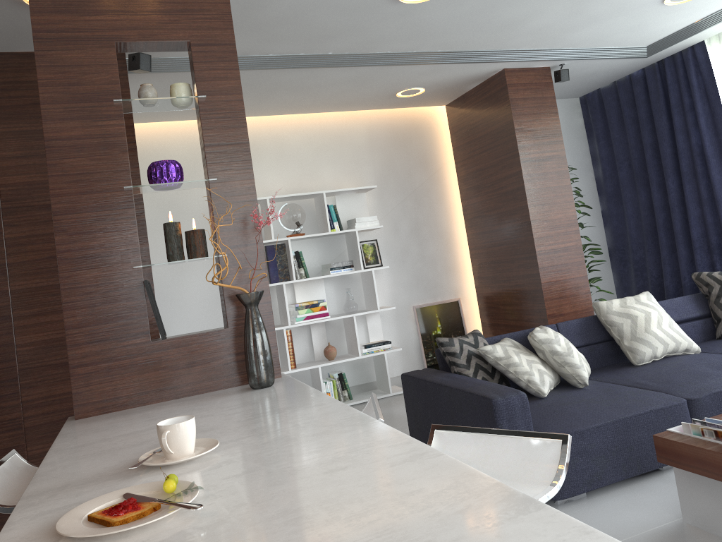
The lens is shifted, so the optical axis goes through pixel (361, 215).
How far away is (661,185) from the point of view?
5788mm

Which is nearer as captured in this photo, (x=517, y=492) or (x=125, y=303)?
(x=517, y=492)

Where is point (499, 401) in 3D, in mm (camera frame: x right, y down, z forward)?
(588, 787, 2641)

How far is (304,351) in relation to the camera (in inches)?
213

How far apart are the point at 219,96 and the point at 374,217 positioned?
3.18m

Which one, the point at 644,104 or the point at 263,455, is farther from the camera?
the point at 644,104

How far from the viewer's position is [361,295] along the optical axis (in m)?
5.65

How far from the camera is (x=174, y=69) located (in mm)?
3969

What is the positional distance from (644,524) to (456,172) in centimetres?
395

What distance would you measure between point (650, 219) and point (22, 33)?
5357 mm

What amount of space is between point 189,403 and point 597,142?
5.42 m

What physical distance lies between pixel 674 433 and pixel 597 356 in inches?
60.1

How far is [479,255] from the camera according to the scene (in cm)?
577

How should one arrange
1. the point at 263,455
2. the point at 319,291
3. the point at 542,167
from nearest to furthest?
1. the point at 263,455
2. the point at 542,167
3. the point at 319,291

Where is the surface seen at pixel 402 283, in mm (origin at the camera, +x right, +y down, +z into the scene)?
(384, 633, 5801)

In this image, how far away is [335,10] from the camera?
3.45m

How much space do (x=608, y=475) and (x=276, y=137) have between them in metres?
3.86

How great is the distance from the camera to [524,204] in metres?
5.03

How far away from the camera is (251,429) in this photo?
5.28 feet

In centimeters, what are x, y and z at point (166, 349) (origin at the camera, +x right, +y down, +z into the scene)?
(-70, 49, 226)

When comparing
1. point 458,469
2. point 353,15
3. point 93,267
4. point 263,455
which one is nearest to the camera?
point 458,469

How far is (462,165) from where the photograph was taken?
5888 millimetres

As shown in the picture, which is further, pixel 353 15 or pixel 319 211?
pixel 319 211
